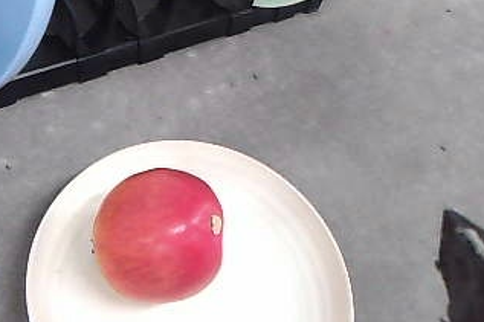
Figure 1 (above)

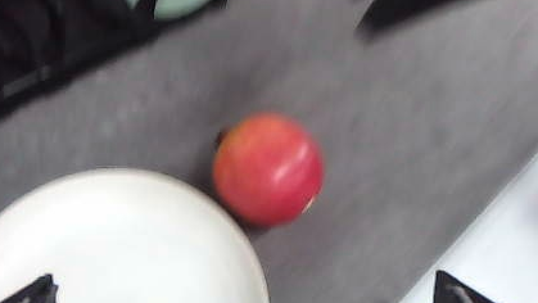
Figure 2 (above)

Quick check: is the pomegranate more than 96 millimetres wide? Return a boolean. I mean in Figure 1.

false

